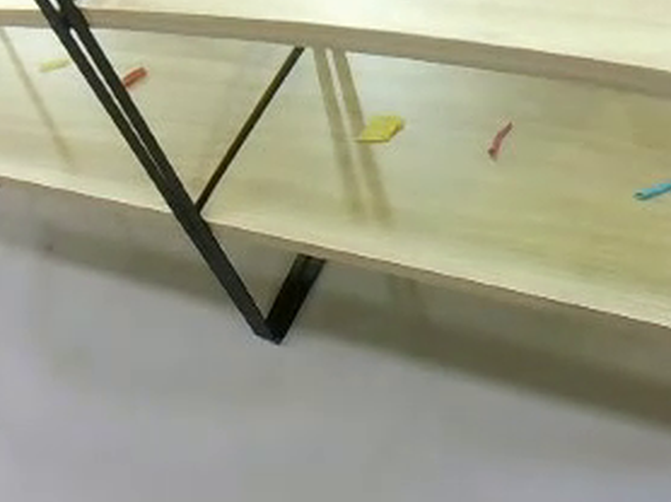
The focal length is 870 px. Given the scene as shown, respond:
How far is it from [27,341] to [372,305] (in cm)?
32.4

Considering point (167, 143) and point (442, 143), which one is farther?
point (167, 143)

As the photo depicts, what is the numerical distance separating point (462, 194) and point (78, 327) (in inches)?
15.73

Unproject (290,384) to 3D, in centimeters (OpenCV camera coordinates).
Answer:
(-3.5, 10.3, 66.7)

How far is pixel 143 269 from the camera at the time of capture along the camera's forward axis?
0.778 m

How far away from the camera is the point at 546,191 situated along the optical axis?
507mm

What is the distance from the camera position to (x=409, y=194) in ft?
1.757

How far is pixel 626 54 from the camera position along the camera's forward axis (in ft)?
1.021

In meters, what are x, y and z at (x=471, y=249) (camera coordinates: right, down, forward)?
(0.078, -0.001, 0.499)

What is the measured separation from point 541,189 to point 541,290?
0.234 feet

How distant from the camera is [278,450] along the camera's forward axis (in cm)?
63.7

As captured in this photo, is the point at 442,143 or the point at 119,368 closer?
the point at 442,143

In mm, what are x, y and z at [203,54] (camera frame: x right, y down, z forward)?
(-105, -156, 679)

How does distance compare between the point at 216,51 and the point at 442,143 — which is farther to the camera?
the point at 216,51

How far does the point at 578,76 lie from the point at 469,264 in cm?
18.6

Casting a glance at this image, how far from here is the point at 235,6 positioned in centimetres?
39.4

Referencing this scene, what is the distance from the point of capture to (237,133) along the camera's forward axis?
24.11 inches

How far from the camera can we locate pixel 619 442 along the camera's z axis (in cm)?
56.7

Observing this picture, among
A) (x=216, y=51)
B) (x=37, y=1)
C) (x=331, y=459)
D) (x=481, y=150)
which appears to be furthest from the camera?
(x=216, y=51)

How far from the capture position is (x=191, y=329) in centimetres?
72.3

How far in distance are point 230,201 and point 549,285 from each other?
0.219 m

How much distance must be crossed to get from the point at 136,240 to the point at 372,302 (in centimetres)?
24.8

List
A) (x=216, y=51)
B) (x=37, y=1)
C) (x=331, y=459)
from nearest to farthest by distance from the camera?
(x=37, y=1) < (x=331, y=459) < (x=216, y=51)
